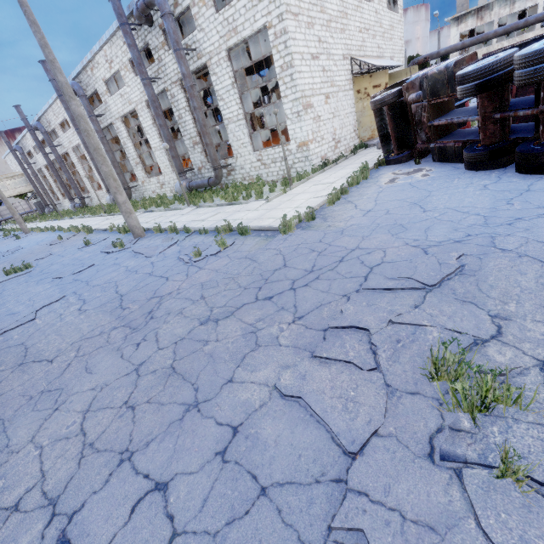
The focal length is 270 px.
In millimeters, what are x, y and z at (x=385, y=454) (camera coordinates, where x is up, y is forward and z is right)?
(-1427, 2129, 888)

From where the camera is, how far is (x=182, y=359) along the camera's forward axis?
3.84 m

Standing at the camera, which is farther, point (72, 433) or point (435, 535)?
point (72, 433)

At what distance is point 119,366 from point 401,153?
1301cm

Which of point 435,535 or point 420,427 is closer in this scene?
point 435,535

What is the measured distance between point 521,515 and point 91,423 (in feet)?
13.1

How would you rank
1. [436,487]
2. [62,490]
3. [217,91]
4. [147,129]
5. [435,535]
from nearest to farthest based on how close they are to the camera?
1. [435,535]
2. [436,487]
3. [62,490]
4. [217,91]
5. [147,129]

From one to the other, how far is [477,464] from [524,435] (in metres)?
0.43

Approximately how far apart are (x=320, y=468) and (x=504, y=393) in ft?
5.06

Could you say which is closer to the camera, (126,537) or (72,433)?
(126,537)

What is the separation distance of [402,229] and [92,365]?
6.25 metres

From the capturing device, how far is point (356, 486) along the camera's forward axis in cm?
196

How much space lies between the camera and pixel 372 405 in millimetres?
2510

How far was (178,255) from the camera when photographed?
819 cm

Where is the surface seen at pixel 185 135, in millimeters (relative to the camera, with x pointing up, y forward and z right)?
(9694, 19328, -6131)

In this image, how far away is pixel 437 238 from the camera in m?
5.05

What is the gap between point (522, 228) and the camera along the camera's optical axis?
4.62 metres

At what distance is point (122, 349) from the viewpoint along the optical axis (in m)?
4.45

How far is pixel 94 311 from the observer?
610 centimetres

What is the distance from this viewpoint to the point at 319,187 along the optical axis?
11555mm

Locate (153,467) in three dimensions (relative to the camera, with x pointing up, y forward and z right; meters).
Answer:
(-1.84, 2.56, -1.12)

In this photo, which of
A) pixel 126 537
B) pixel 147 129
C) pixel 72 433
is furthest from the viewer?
pixel 147 129

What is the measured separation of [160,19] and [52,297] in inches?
686
